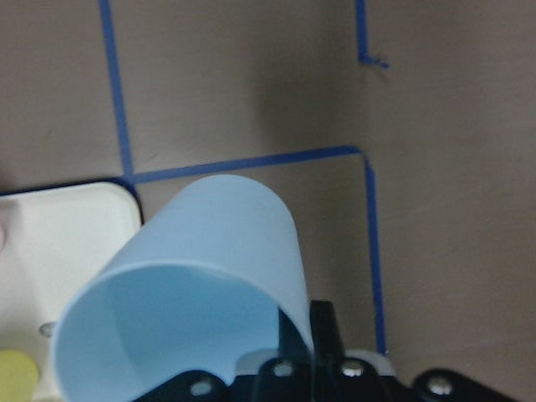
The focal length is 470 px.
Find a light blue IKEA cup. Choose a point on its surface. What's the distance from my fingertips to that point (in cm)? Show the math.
Where the fingertips would meet: pixel (312, 328), depth ≈ 16.0 cm
Light blue IKEA cup: pixel (190, 295), depth ≈ 20.1 cm
Ahead = object depth - fingertip depth = 20.1 - 16.0 = 4.1 cm
Right of the fingertips ≈ -4.9 cm
Down from the fingertips ≈ 0.1 cm
Distance = √(ahead² + right² + down²) = √(4.1² + (-4.9)² + 0.1²) = 6.4 cm
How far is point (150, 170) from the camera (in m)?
0.46
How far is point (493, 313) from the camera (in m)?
0.53
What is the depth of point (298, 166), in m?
0.48
